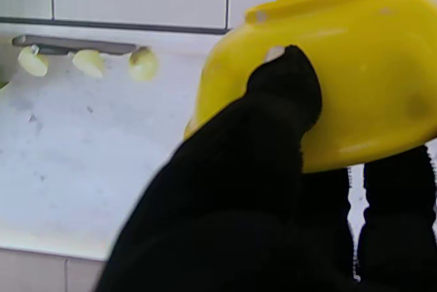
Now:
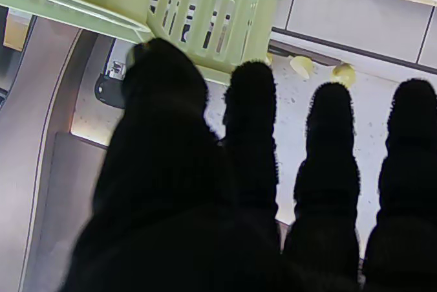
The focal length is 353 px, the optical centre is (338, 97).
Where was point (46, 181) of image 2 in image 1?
out of view
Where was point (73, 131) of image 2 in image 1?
out of view
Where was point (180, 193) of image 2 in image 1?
on the gripper
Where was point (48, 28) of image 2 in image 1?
out of view
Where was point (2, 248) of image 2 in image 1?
out of view
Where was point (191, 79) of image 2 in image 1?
on the gripper
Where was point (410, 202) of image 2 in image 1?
on the gripper
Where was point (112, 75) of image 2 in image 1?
out of view
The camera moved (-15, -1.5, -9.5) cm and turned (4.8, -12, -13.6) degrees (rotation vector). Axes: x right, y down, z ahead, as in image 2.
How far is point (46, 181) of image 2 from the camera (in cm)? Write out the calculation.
Match in image 1: out of view, so can't triangulate
Estimated depth ~ 76.7 cm
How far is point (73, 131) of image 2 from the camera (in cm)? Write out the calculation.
Match in image 1: out of view, so can't triangulate
Estimated depth ~ 73.9 cm
